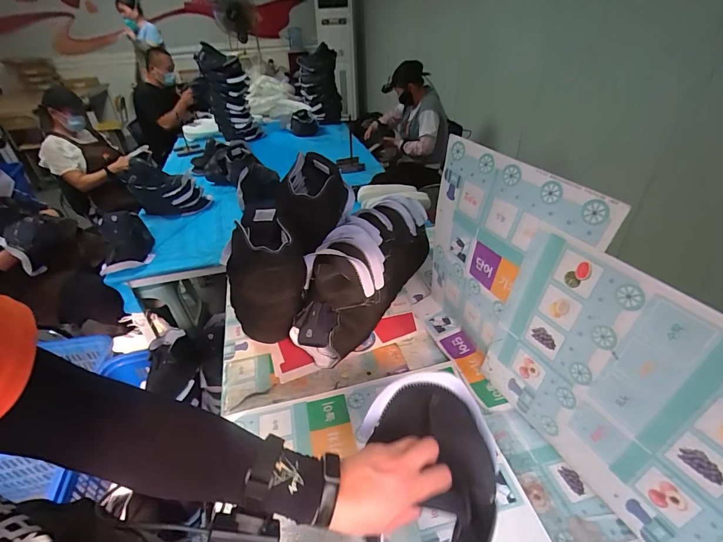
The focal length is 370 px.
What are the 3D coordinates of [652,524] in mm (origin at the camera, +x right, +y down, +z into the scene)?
(451, 393, 573)

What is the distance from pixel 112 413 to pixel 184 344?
1.109 metres

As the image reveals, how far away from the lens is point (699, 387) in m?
0.488

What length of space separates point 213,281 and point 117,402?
208.7 cm

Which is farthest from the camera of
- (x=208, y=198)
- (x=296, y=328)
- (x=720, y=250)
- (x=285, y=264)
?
(x=208, y=198)

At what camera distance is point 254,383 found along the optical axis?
888 mm

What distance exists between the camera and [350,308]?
85.8 cm

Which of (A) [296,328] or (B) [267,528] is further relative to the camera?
(A) [296,328]

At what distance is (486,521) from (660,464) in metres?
0.290

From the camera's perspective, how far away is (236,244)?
0.760 metres

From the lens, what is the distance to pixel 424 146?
2.438 m

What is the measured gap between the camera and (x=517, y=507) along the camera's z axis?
0.637m

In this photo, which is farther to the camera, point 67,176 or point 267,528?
point 67,176

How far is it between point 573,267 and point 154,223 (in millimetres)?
1553

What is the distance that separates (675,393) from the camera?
51.5 centimetres

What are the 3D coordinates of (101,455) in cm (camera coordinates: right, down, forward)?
(-25.4, 18.0, 36.0)

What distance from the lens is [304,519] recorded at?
1.220 ft

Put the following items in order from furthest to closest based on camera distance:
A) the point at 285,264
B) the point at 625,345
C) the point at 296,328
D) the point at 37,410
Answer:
the point at 296,328, the point at 285,264, the point at 625,345, the point at 37,410

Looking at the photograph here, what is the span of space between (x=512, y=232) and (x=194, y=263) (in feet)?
3.476

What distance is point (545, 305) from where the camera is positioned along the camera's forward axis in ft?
2.199

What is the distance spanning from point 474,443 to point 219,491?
1.156ft

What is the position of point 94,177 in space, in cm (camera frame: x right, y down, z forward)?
(-156.0, -54.4, 215.7)
